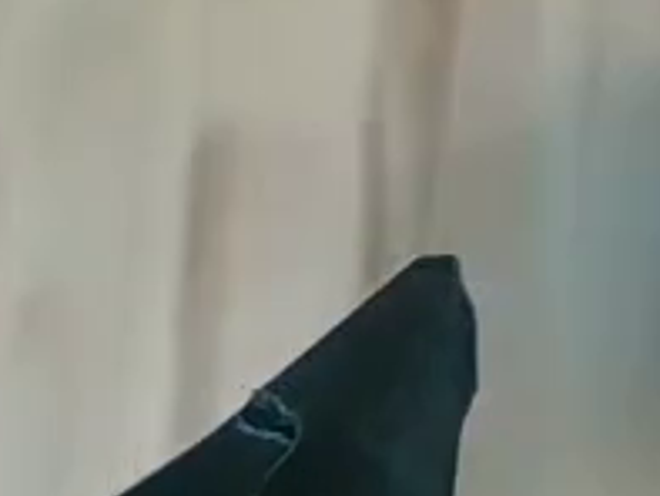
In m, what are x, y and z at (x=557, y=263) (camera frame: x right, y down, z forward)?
(0.055, 0.004, 0.261)

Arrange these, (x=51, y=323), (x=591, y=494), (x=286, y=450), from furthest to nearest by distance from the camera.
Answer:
(x=51, y=323)
(x=591, y=494)
(x=286, y=450)

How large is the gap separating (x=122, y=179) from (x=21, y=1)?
0.177 feet

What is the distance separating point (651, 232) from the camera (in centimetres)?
25.9

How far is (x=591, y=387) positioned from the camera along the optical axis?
0.256m

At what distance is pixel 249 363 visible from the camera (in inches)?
10.49

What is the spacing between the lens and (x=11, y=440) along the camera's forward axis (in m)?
0.271

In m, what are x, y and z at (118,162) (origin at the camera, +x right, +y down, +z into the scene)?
(-0.050, -0.021, 0.278)

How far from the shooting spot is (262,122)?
27.5cm

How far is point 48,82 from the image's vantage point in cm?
28.2

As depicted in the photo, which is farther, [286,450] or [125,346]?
[125,346]

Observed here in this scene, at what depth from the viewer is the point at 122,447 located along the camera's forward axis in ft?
0.877

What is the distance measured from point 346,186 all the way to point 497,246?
1.56 inches

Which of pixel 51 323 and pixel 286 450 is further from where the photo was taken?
pixel 51 323

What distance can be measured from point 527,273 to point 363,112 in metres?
0.057

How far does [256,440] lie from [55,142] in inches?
8.70

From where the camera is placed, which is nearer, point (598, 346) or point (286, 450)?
point (286, 450)

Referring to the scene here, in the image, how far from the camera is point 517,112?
268mm

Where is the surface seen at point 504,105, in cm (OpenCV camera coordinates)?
(4.3, -3.5, 26.8)

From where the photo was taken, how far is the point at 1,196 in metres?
0.280

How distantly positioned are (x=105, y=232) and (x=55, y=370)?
3.3cm

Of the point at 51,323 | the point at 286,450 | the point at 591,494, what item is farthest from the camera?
the point at 51,323

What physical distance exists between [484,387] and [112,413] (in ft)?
0.282
